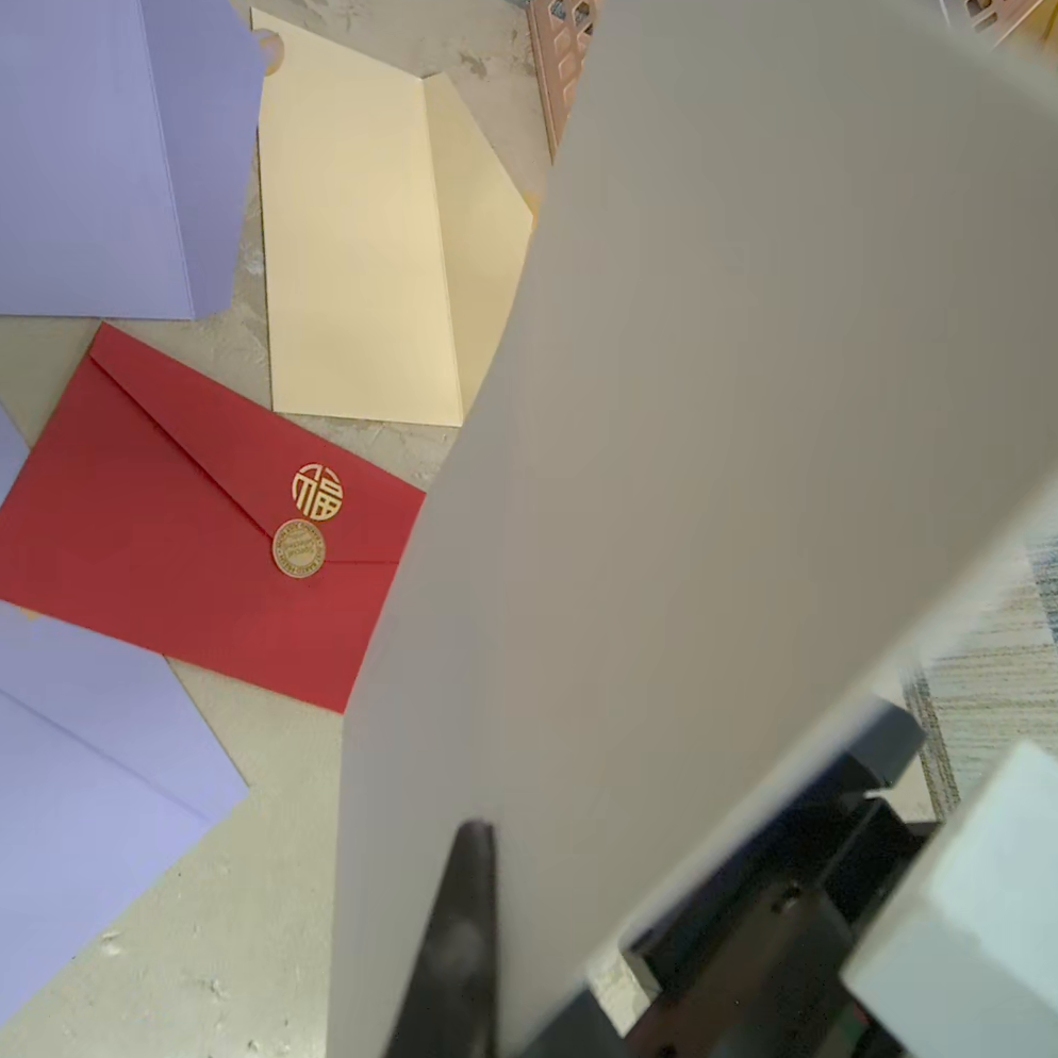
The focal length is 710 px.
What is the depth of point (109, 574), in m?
0.28
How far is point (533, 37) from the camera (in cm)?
53.7
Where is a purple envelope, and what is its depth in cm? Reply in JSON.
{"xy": [60, 55], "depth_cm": 31.7}
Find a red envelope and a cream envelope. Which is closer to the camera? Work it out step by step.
Red envelope: pixel (166, 477), depth ≈ 29.8 cm
Cream envelope: pixel (393, 207), depth ≈ 41.2 cm
Comparison: 29.8 < 41.2
Closer to the camera: red envelope
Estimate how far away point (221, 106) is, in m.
0.33
